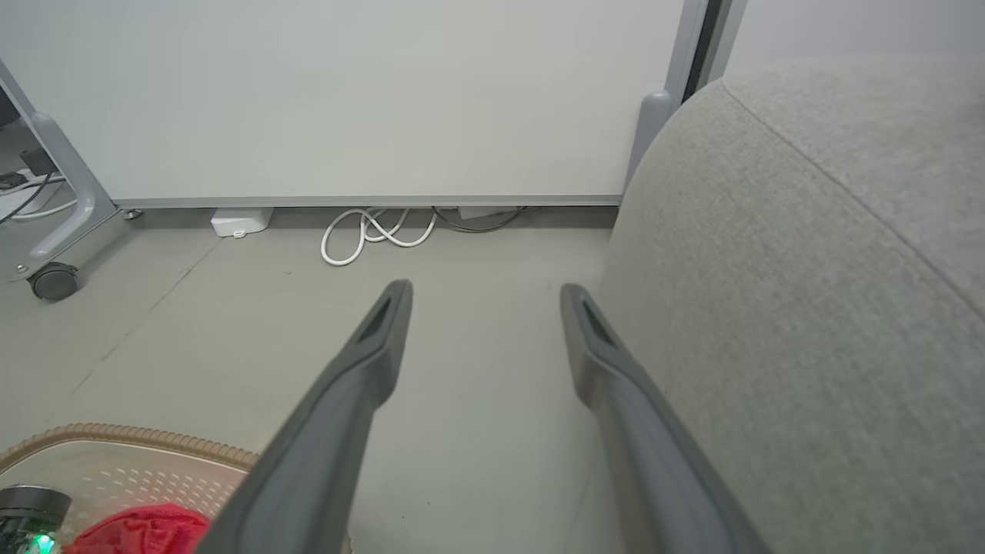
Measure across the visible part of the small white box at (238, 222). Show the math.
Actual size ≈ 10.0 cm
Edge pixels: (211, 223), (268, 222)
Size in pixels = sqrt((268 - 211)^2 + (223 - 222)^2) = 57 px
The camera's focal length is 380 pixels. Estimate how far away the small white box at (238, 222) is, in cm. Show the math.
Depth = focal length * actual size / size in pixels = 380 * 10.0 / 57 = 66.7 cm
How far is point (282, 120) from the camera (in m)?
0.559
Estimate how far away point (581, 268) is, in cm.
60.9
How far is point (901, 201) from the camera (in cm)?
11.6
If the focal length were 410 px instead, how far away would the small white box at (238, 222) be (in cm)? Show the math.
Depth = focal length * actual size / size in pixels = 410 * 10.0 / 57 = 71.9 cm
